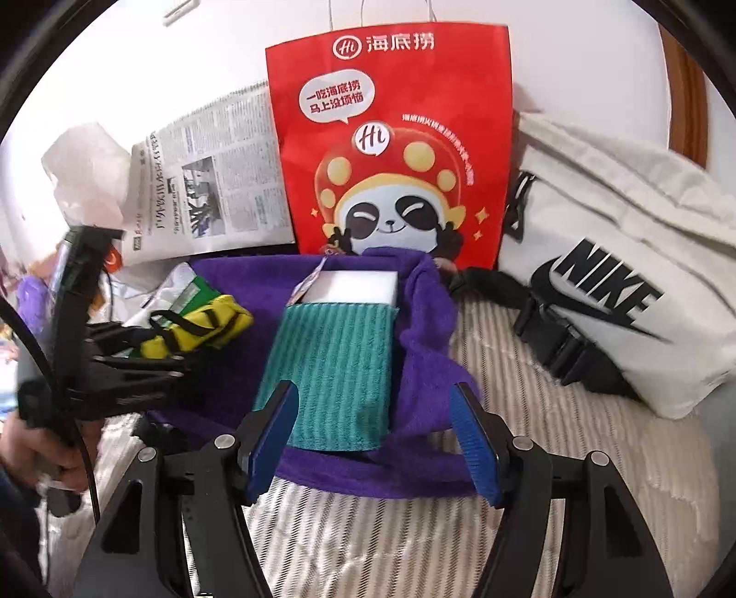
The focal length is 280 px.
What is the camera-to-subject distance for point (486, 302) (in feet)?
0.905

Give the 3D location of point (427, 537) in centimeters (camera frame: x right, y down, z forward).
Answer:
(3.1, 13.0, 12.3)

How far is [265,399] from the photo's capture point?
6.47 inches

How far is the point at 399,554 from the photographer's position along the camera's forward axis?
0.383ft

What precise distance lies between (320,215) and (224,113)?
0.174 m

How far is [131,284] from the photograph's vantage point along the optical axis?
1.112ft

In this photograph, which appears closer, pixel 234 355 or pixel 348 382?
pixel 348 382

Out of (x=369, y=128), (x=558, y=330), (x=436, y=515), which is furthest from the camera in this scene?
(x=369, y=128)

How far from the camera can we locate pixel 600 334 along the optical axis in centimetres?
17.7

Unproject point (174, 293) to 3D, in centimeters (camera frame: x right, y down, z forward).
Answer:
(-22.6, -2.2, 26.2)

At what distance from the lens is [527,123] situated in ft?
0.587

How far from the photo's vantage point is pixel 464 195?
0.779 ft

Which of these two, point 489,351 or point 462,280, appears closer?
point 489,351

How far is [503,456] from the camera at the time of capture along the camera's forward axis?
6.9 cm

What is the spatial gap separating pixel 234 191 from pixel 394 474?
0.325 metres

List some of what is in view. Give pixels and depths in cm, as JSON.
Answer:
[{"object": "teal cloth", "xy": [335, 364], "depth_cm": 17.7}]

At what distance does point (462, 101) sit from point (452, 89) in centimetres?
1.4

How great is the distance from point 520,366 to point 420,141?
21.4 cm
